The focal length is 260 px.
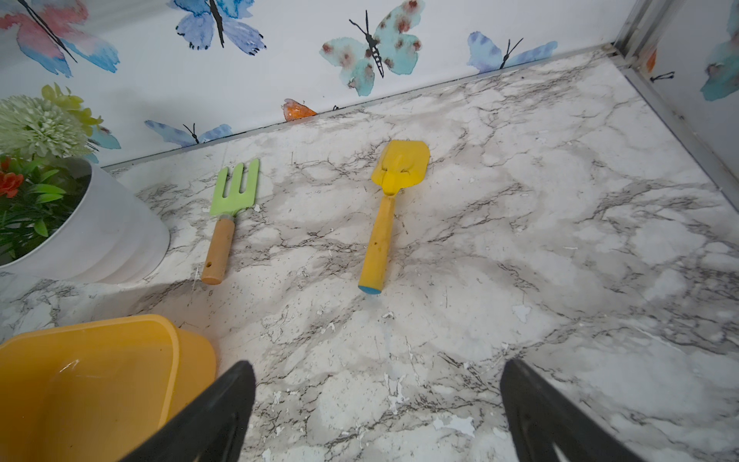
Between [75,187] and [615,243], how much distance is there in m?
0.577

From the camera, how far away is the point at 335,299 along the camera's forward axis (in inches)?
11.23

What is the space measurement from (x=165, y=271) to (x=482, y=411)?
1.329 feet

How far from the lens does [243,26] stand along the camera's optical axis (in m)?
0.348

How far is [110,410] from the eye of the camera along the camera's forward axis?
0.276m

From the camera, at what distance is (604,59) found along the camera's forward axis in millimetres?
359

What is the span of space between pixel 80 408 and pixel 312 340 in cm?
26.8

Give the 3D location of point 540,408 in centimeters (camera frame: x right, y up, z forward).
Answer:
(5.0, -4.9, 7.6)

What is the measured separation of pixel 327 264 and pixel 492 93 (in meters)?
0.322

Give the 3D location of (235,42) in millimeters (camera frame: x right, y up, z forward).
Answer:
(-190, 244, 362)

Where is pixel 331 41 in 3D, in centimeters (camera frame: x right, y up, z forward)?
(-5.7, 25.1, 36.9)

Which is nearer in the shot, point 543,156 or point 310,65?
point 543,156

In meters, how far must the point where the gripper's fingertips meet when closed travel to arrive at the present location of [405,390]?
0.167

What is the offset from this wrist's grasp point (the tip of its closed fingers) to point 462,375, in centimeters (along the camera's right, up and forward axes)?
(8.1, -7.1, 13.7)

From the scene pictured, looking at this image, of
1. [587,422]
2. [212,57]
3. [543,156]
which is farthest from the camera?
[212,57]

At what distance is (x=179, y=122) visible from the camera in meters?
0.458

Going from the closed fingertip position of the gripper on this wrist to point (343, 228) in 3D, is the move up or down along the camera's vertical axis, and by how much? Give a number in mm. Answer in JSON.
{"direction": "up", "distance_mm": 51}

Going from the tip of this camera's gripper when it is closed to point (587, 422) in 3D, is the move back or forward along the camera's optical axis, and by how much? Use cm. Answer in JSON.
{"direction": "back", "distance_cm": 2.8}

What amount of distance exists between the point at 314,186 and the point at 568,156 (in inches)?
12.55

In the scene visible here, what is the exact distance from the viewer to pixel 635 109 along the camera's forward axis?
1.037 ft

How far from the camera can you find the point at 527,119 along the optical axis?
13.42 inches

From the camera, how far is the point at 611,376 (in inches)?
8.32

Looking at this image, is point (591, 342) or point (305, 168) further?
point (305, 168)

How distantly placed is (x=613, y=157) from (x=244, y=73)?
502 mm

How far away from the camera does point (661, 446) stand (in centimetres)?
18.9

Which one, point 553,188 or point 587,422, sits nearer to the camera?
point 587,422

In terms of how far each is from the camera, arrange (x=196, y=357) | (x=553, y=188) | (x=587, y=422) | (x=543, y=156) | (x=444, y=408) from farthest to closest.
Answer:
(x=543, y=156), (x=553, y=188), (x=196, y=357), (x=444, y=408), (x=587, y=422)
